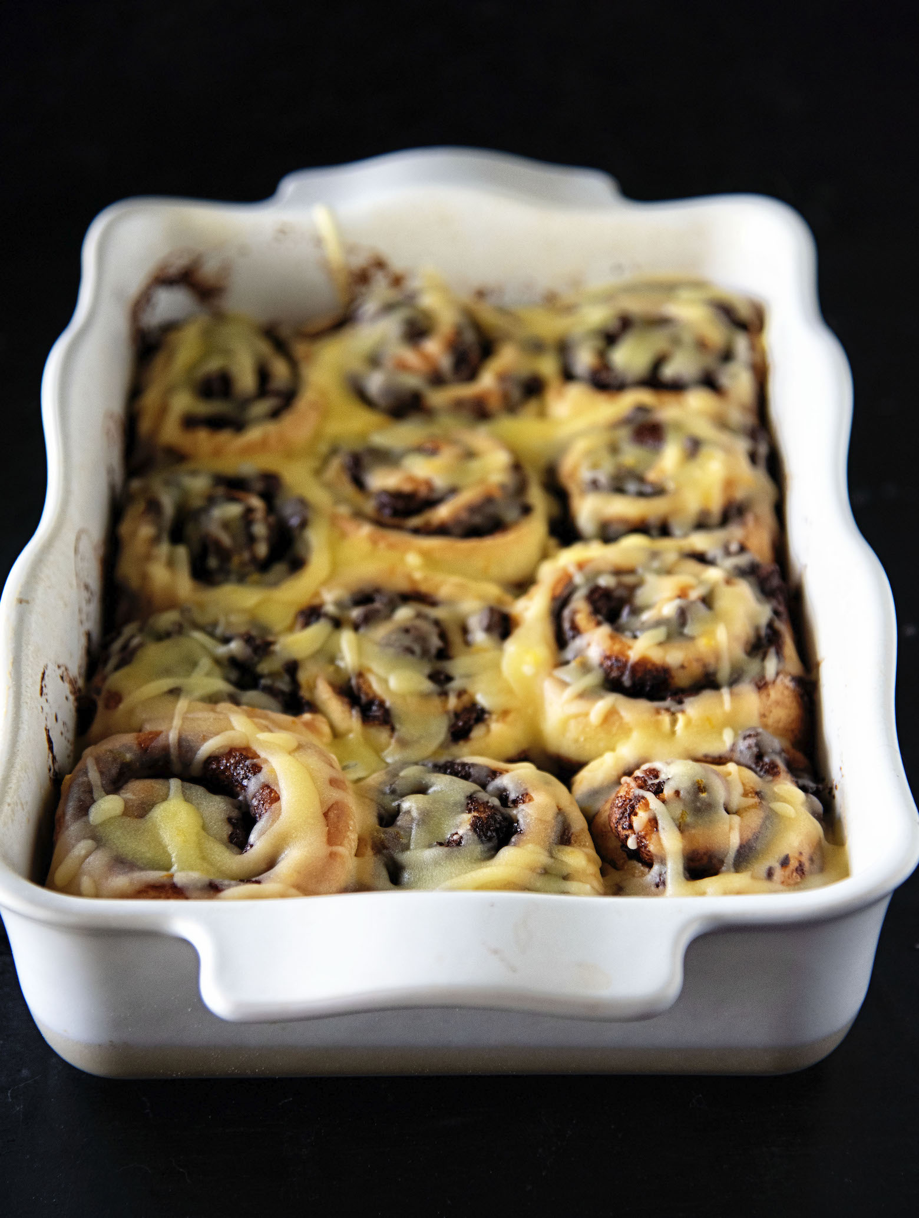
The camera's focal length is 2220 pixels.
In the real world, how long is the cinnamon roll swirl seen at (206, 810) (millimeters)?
about 79 mm
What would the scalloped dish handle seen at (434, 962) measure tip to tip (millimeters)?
about 117 mm
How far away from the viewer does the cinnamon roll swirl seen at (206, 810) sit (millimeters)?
about 598 mm
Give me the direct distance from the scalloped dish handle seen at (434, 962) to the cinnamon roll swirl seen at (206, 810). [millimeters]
about 94 mm
